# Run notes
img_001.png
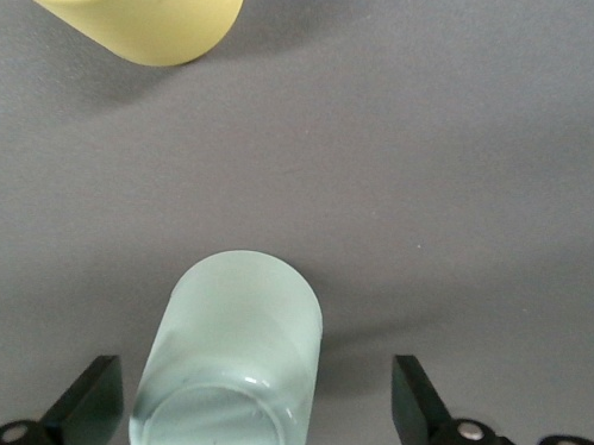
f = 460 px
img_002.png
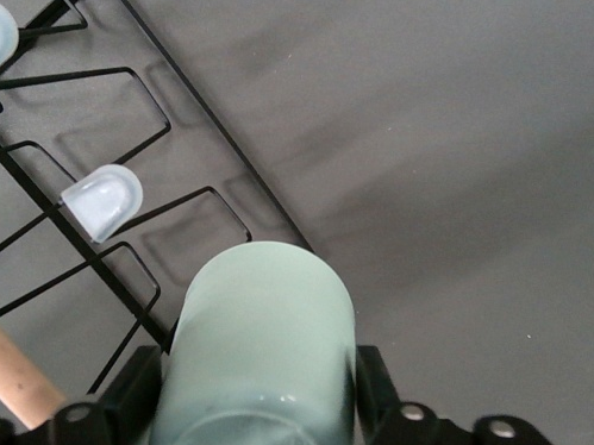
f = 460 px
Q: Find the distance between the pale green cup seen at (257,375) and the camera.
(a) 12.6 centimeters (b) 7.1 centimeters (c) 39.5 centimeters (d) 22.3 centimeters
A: a
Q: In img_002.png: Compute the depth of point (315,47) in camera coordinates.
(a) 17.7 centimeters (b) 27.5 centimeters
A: b
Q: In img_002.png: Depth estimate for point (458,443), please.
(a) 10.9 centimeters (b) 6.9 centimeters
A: a
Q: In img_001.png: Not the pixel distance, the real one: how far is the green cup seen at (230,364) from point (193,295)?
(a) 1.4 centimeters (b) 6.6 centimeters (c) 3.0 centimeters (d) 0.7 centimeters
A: b
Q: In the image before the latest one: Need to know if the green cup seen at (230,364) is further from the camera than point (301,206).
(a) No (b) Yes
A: a
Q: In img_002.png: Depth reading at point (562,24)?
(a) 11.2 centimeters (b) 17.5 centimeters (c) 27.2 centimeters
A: c
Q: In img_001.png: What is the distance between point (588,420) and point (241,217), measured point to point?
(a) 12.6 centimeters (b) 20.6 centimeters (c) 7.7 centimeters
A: b
